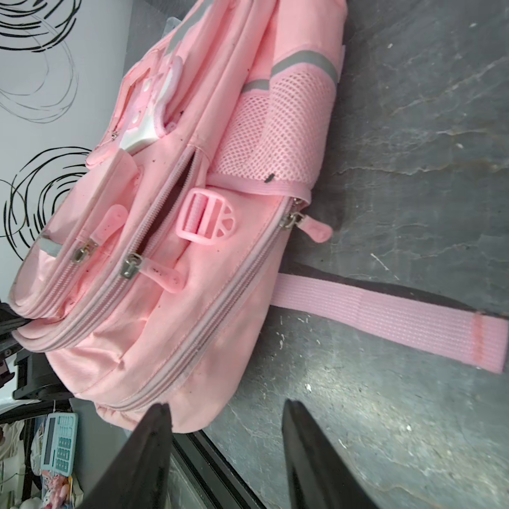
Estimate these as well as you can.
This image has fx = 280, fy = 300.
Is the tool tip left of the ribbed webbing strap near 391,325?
yes
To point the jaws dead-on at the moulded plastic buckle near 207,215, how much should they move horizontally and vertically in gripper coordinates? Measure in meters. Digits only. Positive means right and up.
[-0.009, 0.024]
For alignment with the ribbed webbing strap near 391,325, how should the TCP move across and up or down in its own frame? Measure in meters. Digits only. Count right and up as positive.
[0.109, -0.034]
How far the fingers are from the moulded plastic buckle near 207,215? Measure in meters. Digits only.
0.117
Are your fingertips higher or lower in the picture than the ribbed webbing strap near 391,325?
lower
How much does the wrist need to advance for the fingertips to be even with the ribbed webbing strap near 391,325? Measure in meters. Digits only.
0.080
